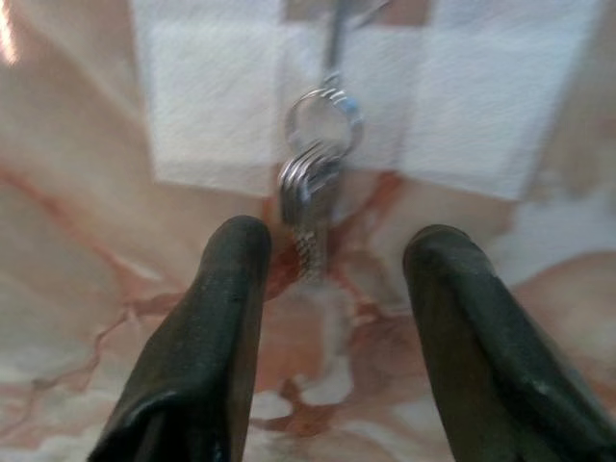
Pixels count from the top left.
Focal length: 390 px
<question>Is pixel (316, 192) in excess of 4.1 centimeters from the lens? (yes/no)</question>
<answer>yes</answer>
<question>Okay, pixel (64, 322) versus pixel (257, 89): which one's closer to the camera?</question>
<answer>pixel (257, 89)</answer>
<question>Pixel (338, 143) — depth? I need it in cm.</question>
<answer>around 9.5 centimeters</answer>
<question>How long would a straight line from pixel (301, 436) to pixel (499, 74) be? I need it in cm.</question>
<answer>around 16.3 centimeters</answer>
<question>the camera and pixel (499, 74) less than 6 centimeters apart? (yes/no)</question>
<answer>no</answer>
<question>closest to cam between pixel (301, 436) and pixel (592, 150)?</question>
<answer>pixel (592, 150)</answer>
